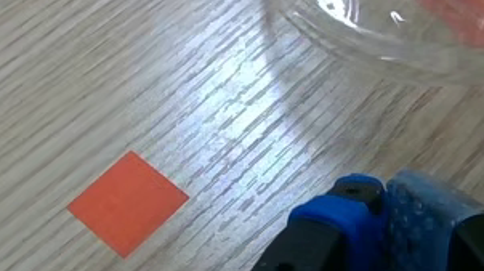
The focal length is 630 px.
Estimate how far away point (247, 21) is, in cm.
16.7
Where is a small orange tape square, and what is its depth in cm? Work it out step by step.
Pixel: (132, 199)
Opposite edges: (96, 235), (157, 174)
Size in pixels = sqrt((157 - 96)^2 + (235 - 174)^2) = 86 px
True size: about 1.9 cm
Depth = focal length * true size / size in pixels = 630 * 1.9 / 86 = 13.9 cm
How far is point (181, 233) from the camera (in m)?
0.141
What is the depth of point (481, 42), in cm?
16.5
